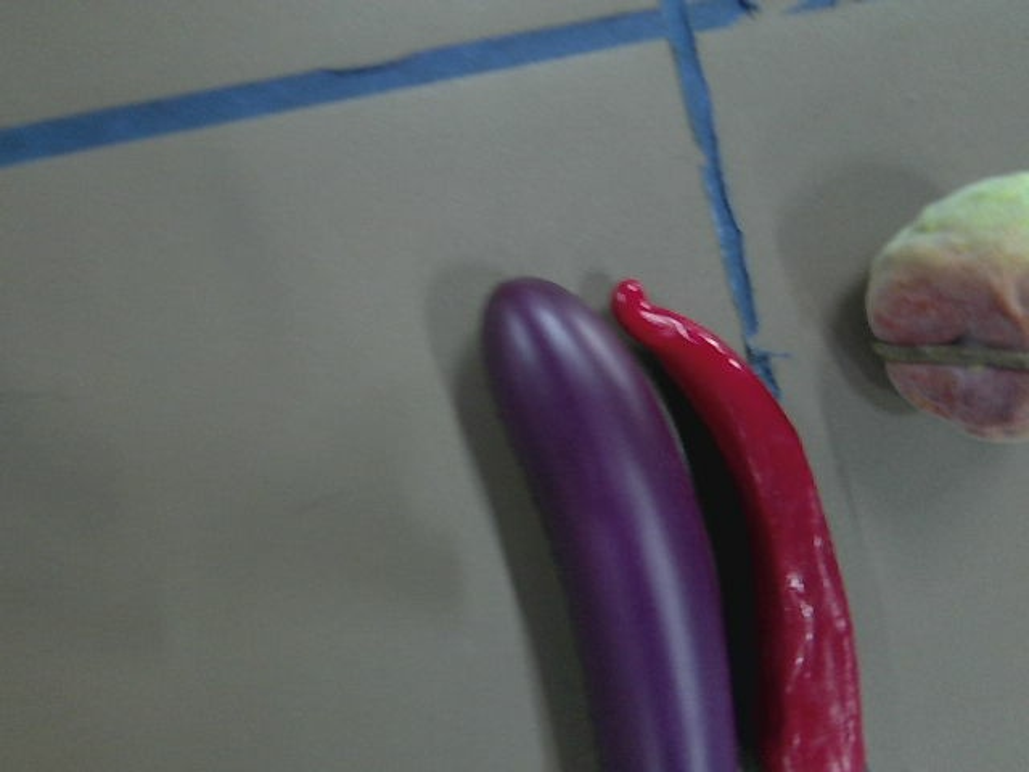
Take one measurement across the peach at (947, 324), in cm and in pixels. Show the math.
Real span ≈ 6.8 cm
Edges: (947, 197), (947, 418)
Span in the image = 418 - 197 = 221 px
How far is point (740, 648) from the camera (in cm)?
24.1
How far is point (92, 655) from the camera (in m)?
0.20
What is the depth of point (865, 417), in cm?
25.4
